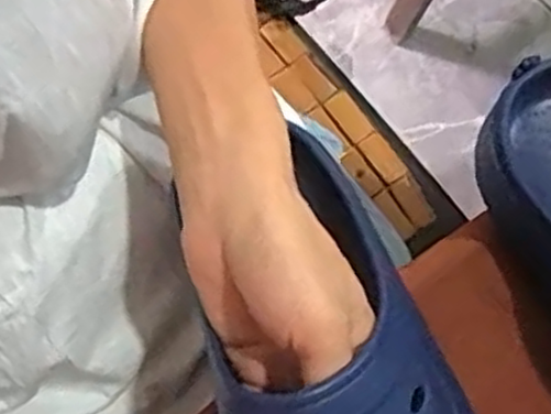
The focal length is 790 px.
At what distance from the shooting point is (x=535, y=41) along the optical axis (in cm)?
111.8

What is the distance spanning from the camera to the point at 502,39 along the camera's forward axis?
1.160 m

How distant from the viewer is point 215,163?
1.031 ft

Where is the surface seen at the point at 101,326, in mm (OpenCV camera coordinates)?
(-94, 66, 431)

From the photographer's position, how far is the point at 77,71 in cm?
31.7

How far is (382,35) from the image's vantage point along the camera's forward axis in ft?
4.005

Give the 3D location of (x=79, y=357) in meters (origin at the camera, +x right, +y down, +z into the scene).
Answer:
(-0.106, 0.083, 0.431)

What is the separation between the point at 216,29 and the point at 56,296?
0.538 feet

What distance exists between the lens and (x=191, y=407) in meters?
0.509

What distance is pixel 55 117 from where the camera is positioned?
0.315m

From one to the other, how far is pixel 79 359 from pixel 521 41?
897mm

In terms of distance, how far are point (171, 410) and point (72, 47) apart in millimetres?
273

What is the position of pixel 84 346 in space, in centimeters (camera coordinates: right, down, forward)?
(-10.3, 7.7, 43.0)

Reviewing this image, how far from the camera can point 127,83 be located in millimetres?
382

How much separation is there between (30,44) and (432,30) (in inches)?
40.80

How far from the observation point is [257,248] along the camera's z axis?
11.50 inches

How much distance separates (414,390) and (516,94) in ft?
0.517
